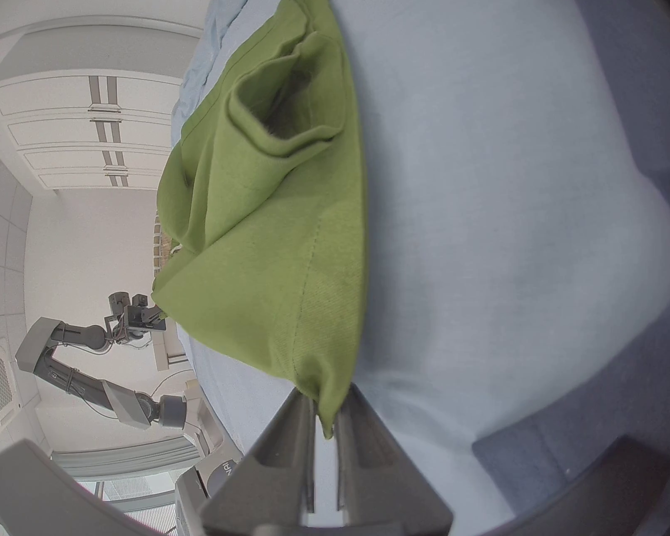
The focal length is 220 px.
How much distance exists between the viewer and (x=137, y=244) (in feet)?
6.573

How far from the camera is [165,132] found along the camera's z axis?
117.9cm

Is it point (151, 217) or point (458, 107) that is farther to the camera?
point (151, 217)

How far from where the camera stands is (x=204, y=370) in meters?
0.347

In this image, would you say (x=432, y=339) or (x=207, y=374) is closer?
(x=432, y=339)

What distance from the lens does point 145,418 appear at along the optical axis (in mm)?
323

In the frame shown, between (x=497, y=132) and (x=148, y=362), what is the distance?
370.8 cm

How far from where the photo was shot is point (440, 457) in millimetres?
56

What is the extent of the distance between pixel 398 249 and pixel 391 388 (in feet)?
0.168

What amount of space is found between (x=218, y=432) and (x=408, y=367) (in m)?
0.420

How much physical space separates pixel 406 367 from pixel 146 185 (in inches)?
108.93

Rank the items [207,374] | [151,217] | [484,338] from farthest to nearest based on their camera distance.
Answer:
[151,217] > [207,374] > [484,338]

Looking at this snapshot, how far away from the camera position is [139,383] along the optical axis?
206.1 cm

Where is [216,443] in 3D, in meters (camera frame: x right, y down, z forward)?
(-0.202, 0.310, 0.278)

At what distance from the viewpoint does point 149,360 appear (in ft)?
7.397

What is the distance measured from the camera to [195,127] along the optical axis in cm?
18.4

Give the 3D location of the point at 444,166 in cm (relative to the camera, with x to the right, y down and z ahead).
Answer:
(3.2, -2.9, 5.7)

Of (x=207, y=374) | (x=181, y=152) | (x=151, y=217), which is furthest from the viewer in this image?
(x=151, y=217)

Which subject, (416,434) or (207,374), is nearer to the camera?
(416,434)

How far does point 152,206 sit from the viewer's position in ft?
6.405

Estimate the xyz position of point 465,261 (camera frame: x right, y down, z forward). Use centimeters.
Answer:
(3.5, -0.2, 5.4)

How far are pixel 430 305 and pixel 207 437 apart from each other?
49.0 cm

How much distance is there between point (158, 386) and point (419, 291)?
12.233 ft
